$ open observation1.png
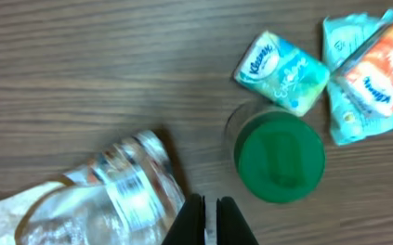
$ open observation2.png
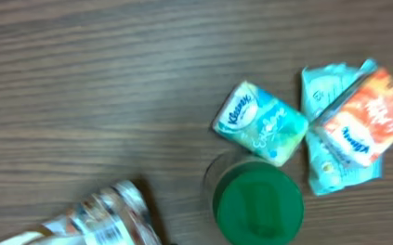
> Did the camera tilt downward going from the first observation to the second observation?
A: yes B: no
B
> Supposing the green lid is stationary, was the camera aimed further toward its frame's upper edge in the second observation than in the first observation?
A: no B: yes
B
